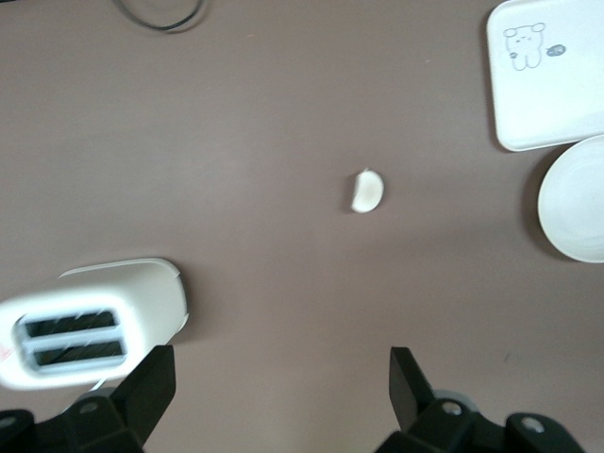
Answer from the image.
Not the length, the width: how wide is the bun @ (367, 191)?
4.8 cm

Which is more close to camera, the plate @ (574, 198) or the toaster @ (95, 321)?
The toaster

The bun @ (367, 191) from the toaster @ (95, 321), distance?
42.9 cm

